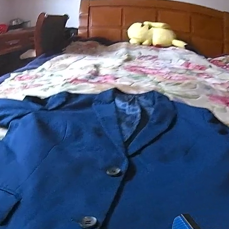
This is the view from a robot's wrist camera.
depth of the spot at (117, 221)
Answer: 17.4 cm
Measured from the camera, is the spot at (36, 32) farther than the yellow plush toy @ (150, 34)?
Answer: nope
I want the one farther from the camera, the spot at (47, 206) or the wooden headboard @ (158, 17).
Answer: the wooden headboard @ (158, 17)
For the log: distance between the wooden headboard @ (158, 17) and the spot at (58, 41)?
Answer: 87.8 cm
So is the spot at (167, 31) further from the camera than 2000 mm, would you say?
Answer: nope
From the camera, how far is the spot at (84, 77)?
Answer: 85.6 cm
